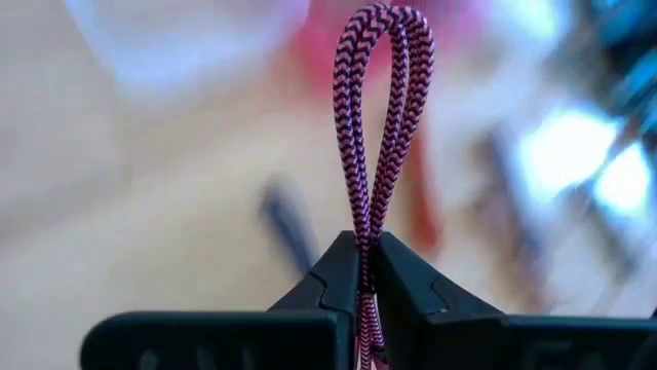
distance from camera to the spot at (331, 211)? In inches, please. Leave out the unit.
11.6
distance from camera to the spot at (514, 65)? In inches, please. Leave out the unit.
17.6
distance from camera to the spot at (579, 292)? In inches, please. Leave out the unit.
16.6
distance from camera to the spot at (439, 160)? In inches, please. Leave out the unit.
14.1
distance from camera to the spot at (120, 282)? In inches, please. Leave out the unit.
8.6
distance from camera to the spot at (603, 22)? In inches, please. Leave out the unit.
21.4
